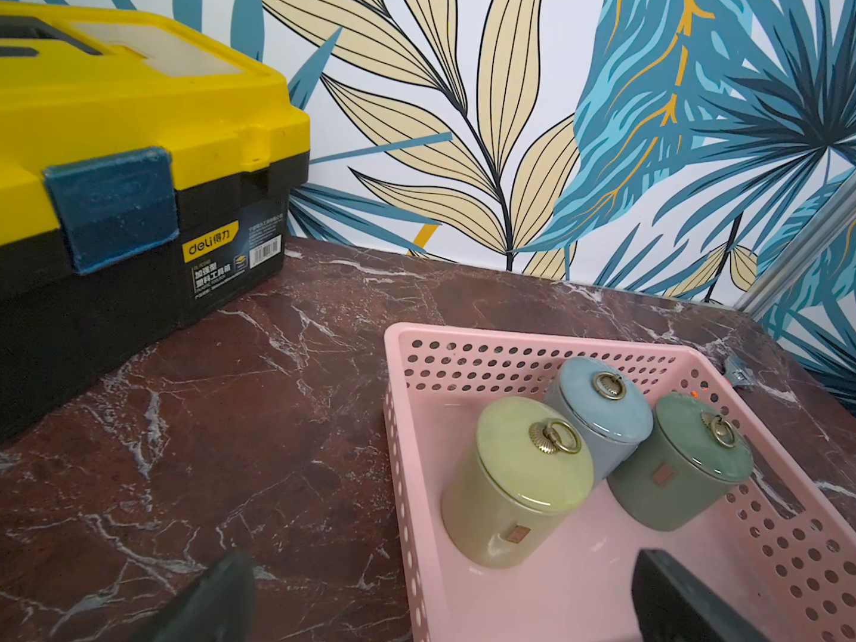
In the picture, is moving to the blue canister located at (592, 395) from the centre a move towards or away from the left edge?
away from
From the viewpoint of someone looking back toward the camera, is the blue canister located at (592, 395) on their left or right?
left
